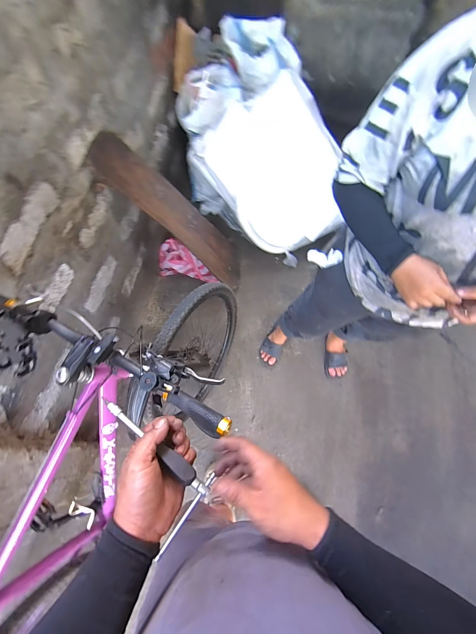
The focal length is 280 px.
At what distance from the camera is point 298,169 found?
1.485 m

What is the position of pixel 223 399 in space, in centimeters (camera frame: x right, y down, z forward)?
(-7.3, 41.3, 142.0)

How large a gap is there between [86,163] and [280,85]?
1042mm

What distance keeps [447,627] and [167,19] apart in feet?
7.058

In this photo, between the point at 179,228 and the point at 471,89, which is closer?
the point at 471,89

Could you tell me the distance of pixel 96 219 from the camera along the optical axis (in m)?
1.103

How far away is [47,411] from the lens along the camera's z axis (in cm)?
101.3

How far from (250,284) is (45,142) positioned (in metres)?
1.056

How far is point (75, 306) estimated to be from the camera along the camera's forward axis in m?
1.080

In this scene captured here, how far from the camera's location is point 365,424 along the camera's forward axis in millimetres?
1333

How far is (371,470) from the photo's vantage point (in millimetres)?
1269

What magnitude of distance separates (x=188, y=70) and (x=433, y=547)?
2529 millimetres

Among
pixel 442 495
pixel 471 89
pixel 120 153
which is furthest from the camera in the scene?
pixel 442 495

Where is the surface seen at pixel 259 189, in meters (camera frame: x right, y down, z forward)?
(0.118, -0.702, 1.554)

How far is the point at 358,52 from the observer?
1662 millimetres

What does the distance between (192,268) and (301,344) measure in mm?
760

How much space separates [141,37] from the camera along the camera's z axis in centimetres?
120.7

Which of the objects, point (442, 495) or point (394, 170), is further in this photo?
point (442, 495)

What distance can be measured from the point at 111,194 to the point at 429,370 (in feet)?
5.540

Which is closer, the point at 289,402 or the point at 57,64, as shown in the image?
the point at 57,64

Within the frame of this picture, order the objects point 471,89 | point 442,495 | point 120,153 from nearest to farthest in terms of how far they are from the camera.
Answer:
point 471,89 → point 120,153 → point 442,495

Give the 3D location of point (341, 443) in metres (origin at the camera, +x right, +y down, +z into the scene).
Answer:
(0.480, 0.585, 1.305)

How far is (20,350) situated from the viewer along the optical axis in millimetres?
575
